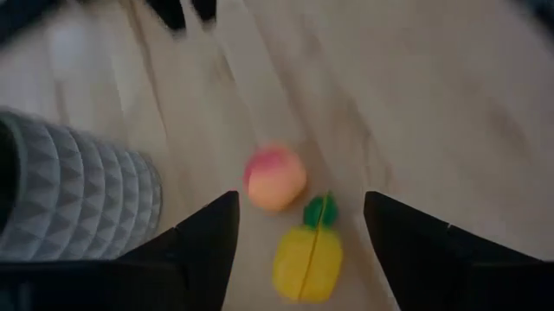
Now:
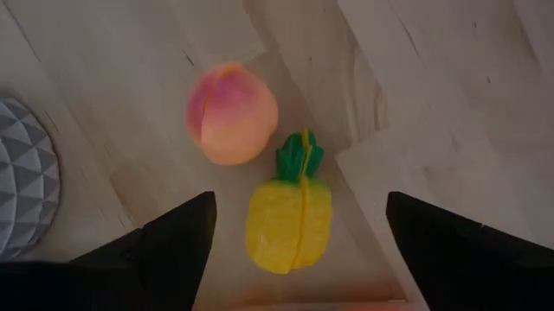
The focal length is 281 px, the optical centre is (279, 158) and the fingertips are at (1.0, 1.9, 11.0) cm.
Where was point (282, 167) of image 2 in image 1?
[307, 217]
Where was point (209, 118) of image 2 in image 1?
[255, 177]
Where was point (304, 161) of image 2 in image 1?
[321, 213]
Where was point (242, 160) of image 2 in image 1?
[275, 206]
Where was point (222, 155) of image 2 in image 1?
[261, 201]
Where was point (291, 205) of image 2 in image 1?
[306, 242]
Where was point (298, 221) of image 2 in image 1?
[309, 255]
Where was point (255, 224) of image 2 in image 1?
[280, 256]
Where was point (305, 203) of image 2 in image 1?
[316, 240]
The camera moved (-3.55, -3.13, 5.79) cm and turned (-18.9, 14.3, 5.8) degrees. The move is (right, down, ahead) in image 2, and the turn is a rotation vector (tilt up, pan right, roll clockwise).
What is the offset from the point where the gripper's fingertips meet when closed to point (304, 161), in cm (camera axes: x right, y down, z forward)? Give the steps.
Match in image 1: (321, 213)
Lens distortion: small
With the camera's turn undone = (321, 213) rotated by (18.9, -14.3, -5.8) degrees = (250, 118)
Parallax in x = 250 - 304 = -54 px
Pixels from centre = 250 - 279 = -29 px
Depth = (focal length · move right - pixels from centre · move ahead) / parallax = (281 · (-3.55) - (-29) · 5.79) / (-54) = (-997.55 - (-167.91)) / (-54) = -829.64 / (-54) = 15.4 cm
Right of the camera = (x - centre x) · depth / focal length = (304 - 279) · 15.4 / 281 = 1.4 cm
Down from the camera = (y - centre y) · depth / focal length = (161 - 158) · 15.4 / 281 = 0.2 cm
Offset = (right, down, depth) - fingertips = (1.4, 0.2, 15.4) - (1.0, 1.9, 11.0) = (0.4, -1.7, 4.4) cm
Between the fingers? no
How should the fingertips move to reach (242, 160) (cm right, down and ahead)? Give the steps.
Match in image 1: (275, 206)
Lens distortion: small
With the camera's turn undone = (275, 206) rotated by (18.9, -14.3, -5.8) degrees = (203, 116)
Parallax in y = 116 - 160 = -44 px
Pixels from centre = 116 - 158 = -42 px
Depth = (focal length · move down - pixels from centre · move ahead) / parallax = (281 · (-3.13) - (-42) · 5.79) / (-44) = (-879.53 - (-243.18)) / (-44) = -636.35 / (-44) = 14.5 cm
Right of the camera = (x - centre x) · depth / focal length = (242 - 279) · 14.5 / 281 = -1.9 cm
Down from the camera = (y - centre y) · depth / focal length = (160 - 158) · 14.5 / 281 = 0.1 cm
Offset = (right, down, depth) - fingertips = (-1.9, 0.1, 14.5) - (1.0, 1.9, 11.0) = (-2.9, -1.8, 3.5) cm
Between the fingers? no
